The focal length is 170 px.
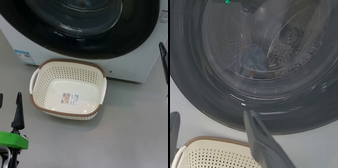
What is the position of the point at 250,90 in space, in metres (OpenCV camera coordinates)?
(-0.010, 0.018, 0.459)

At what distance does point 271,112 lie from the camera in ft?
1.45

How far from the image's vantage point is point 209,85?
1.378 ft

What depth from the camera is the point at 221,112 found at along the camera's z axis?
444mm

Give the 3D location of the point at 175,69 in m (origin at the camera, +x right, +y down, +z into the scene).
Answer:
(-0.185, -0.037, 0.370)

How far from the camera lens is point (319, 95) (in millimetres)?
421

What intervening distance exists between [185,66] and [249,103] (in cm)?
19.4

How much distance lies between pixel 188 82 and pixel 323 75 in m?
0.31

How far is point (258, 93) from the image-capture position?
45.6 cm

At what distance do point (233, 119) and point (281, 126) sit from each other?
0.12 metres

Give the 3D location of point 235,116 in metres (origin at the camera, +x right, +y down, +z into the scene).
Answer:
(-0.048, 0.089, 0.449)

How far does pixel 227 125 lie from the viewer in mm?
453

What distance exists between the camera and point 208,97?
42.6cm

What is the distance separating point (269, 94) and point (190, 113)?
233 millimetres

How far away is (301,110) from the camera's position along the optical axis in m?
0.43

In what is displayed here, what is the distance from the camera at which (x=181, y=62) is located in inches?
14.48
